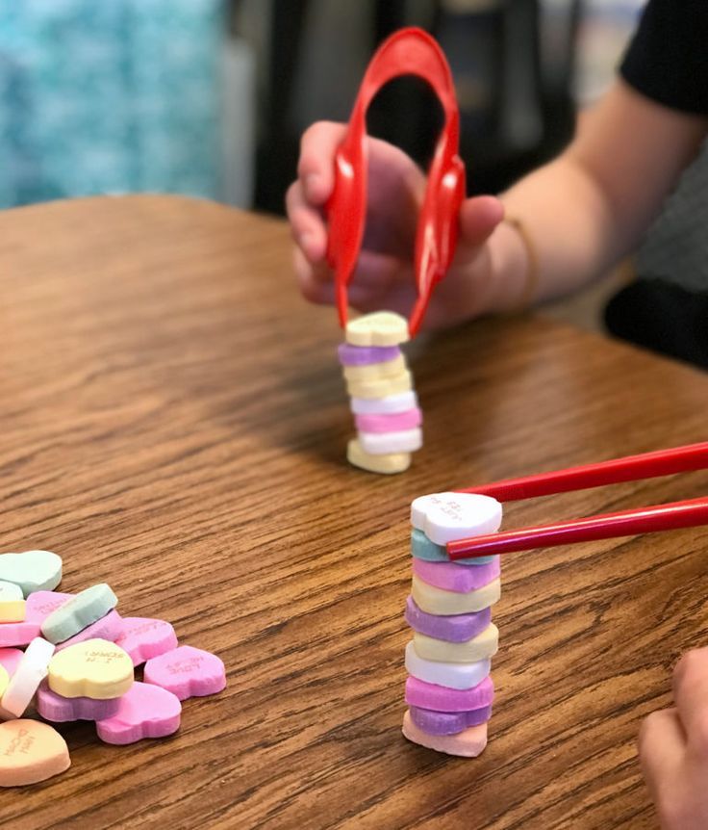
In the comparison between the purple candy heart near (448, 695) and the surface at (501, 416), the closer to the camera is the purple candy heart near (448, 695).
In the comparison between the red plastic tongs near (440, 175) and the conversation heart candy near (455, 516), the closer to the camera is the conversation heart candy.
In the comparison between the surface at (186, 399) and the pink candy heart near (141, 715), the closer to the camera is the pink candy heart near (141, 715).
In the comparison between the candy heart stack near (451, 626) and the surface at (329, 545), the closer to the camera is the candy heart stack near (451, 626).
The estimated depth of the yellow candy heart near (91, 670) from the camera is 15.7 inches.
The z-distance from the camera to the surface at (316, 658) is 16.9 inches.
